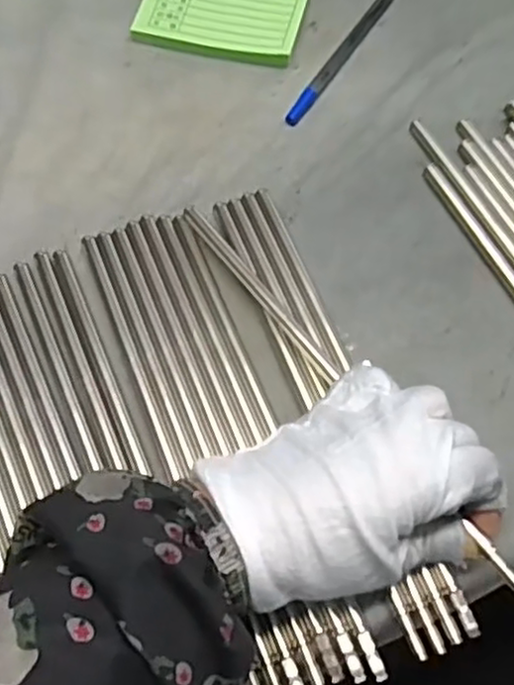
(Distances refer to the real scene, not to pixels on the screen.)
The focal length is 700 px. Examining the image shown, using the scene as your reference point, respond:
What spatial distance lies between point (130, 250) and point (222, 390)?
0.301 ft

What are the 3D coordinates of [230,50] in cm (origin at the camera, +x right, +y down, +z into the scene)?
(-1.6, -17.4, 42.2)

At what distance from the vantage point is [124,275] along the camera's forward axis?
35.3 cm

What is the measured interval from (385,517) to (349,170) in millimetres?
211

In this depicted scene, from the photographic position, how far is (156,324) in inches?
13.39

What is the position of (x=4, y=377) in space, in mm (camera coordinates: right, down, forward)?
(-118, 17, 328)

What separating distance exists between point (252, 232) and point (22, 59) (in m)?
0.18

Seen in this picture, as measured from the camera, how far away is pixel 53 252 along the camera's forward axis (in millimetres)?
359

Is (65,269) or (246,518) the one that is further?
(65,269)

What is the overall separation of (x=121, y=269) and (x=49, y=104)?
0.403 ft

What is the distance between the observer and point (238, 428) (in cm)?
31.5

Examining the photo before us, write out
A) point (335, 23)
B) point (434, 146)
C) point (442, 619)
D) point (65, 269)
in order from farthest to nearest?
point (335, 23) > point (434, 146) > point (65, 269) > point (442, 619)

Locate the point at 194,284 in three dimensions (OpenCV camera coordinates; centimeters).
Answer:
(-3.1, -2.9, 35.2)

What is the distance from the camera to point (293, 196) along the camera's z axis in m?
0.38

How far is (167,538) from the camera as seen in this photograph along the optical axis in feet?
0.73

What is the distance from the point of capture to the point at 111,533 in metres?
0.23

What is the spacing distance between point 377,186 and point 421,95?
0.07 meters

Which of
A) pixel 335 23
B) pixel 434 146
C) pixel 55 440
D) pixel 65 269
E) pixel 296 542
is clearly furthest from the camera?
pixel 335 23

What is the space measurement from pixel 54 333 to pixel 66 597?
150mm

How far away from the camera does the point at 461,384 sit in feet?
1.08

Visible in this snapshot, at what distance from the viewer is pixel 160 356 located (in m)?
0.33

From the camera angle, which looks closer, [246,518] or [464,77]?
[246,518]

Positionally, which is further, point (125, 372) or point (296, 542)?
point (125, 372)
